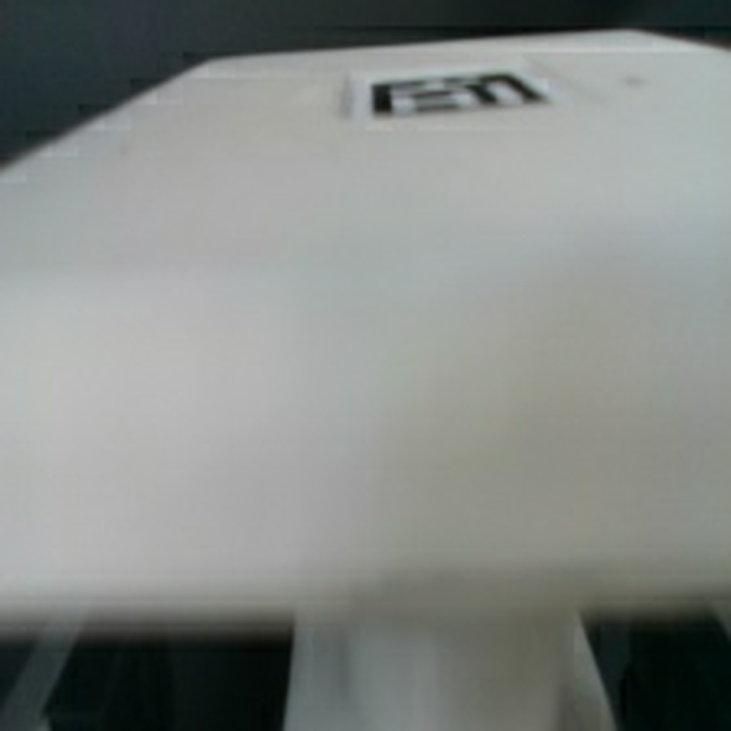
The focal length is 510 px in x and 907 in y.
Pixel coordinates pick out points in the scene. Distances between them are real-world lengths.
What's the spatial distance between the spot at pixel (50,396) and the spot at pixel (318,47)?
8.9 centimetres
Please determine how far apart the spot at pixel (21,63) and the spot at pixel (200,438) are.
11.1 centimetres
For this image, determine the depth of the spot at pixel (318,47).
10.8 centimetres
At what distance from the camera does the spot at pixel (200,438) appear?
2.8 centimetres
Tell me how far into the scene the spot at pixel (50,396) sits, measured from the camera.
2.8 centimetres
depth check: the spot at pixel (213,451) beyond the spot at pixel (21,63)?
no
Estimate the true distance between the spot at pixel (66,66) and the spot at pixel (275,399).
10.7 centimetres
